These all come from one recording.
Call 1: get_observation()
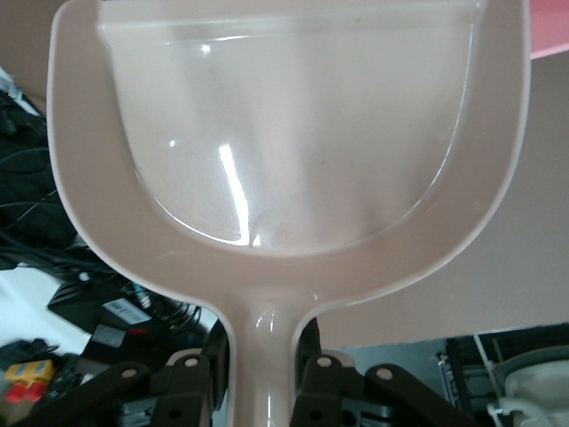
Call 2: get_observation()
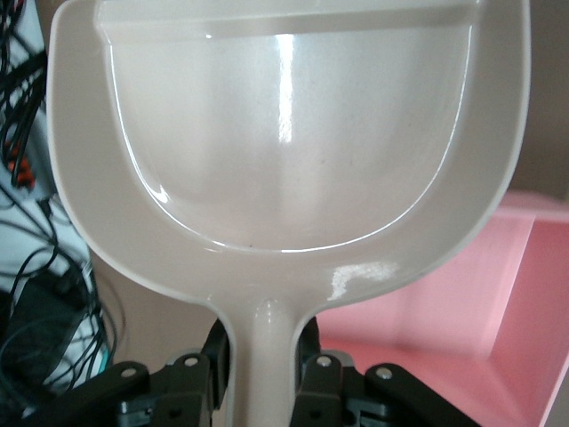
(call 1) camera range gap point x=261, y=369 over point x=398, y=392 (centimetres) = 3.5
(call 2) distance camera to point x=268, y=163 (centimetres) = 19.1
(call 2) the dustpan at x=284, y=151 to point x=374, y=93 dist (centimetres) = 5.7
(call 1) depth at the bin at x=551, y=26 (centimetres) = 23.3
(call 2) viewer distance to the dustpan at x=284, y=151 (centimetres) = 19.0
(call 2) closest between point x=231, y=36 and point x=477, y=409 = point x=231, y=36
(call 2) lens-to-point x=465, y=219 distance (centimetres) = 15.4
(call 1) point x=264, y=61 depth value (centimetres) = 18.8
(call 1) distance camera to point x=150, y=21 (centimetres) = 18.8
